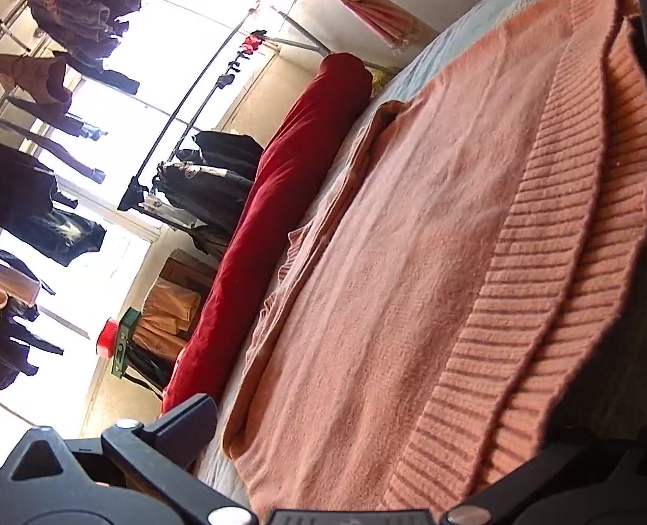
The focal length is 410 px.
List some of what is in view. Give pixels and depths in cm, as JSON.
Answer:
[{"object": "red bolster", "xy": [267, 240], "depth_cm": 84.2}, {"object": "salmon-pink knit sweater", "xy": [435, 240], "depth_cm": 21.5}]

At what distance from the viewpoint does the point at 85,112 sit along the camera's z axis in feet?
7.64

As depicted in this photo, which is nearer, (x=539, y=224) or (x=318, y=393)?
(x=539, y=224)

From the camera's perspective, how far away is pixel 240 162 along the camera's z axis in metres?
2.14

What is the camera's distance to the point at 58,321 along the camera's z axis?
222.2 cm

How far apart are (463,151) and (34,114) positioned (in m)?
2.41

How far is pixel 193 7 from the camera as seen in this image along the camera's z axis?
2.53 metres

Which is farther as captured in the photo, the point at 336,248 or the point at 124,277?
the point at 124,277

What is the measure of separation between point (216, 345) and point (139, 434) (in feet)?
2.37

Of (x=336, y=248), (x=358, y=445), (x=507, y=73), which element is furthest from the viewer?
(x=336, y=248)

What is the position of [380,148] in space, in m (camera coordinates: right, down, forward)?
(0.065, -0.134, 0.458)

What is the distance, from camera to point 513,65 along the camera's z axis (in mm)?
245

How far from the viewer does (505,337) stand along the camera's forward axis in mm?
128

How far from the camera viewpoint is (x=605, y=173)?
0.398 ft

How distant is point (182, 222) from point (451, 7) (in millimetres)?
1681

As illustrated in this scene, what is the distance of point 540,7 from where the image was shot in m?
0.24

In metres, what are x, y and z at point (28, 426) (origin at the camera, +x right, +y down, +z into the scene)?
(-2.081, 1.057, 2.101)

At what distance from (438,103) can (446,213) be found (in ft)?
0.62
